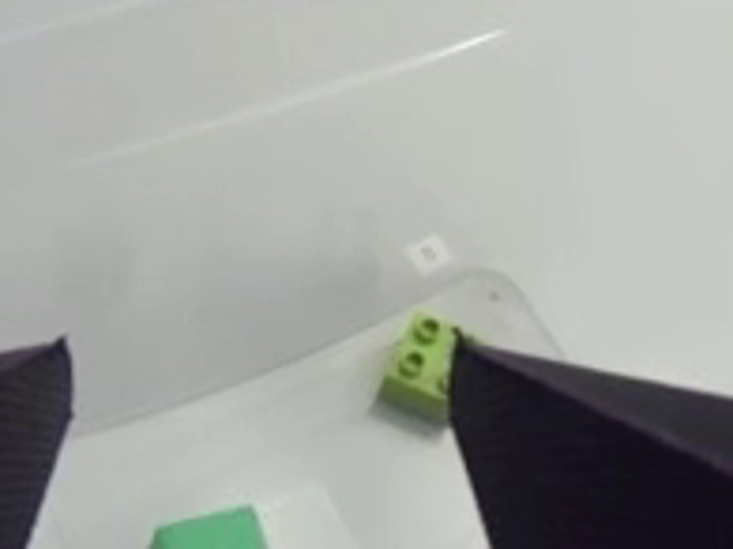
Question: Which one is closer to the lens, the spot at pixel (584, 407) or the spot at pixel (95, 223), in this image?
Answer: The spot at pixel (584, 407).

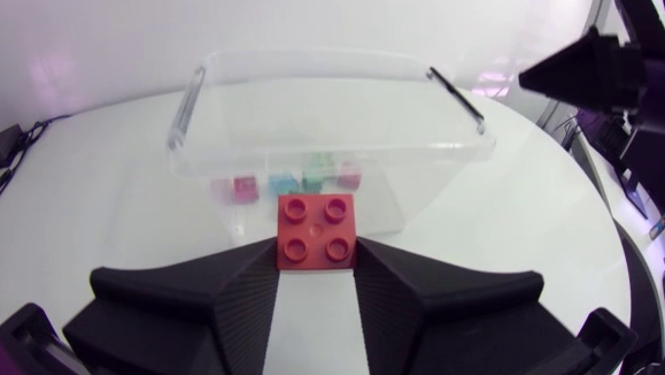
Question: Which one is closer to the lens, the spot at pixel (470, 98) or the spot at pixel (272, 157), in this image?
Answer: The spot at pixel (272, 157).

